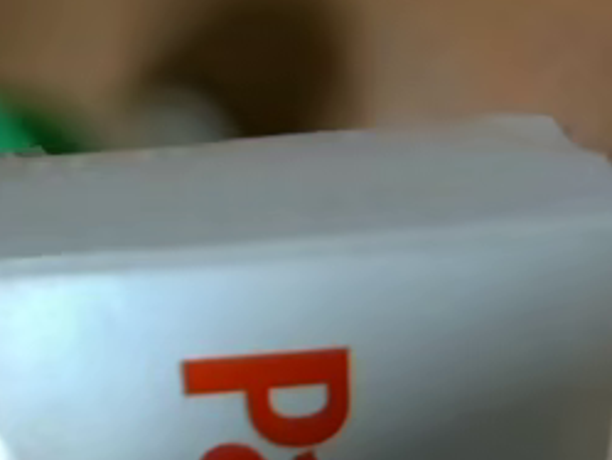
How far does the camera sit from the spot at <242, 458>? 0.059 meters
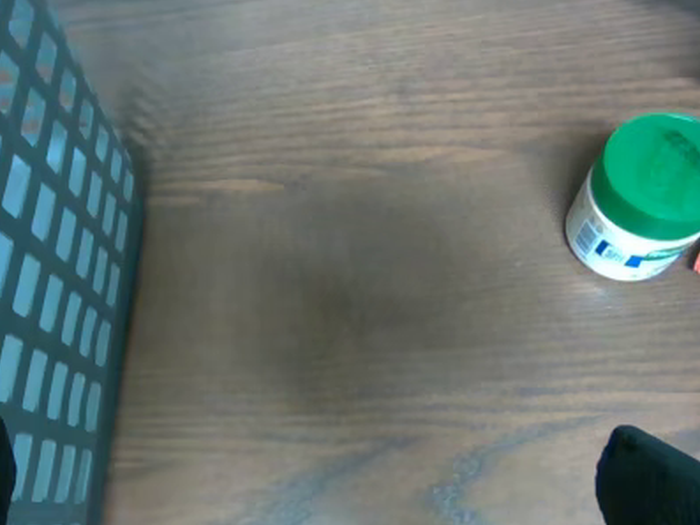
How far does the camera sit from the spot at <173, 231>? 0.406 meters
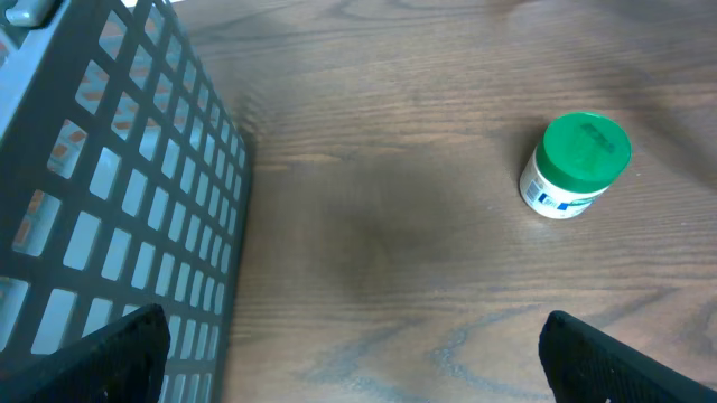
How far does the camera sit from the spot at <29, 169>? 0.142 meters
